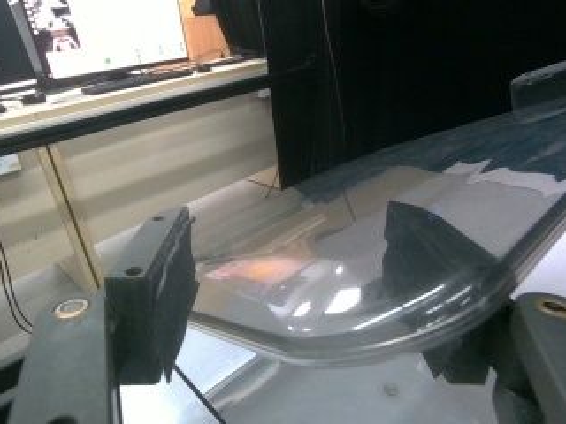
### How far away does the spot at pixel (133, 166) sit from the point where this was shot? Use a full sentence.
The spot at pixel (133, 166) appears at a camera distance of 1.38 metres.

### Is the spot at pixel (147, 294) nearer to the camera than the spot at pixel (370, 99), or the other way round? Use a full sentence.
The spot at pixel (370, 99) and the spot at pixel (147, 294) differ in depth, and the closer of them is the spot at pixel (147, 294).

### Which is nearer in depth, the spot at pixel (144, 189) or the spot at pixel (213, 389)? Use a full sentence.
Comparing the spot at pixel (144, 189) and the spot at pixel (213, 389), the smaller distance from the camera belongs to the spot at pixel (213, 389).

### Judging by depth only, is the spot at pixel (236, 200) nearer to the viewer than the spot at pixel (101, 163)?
No.

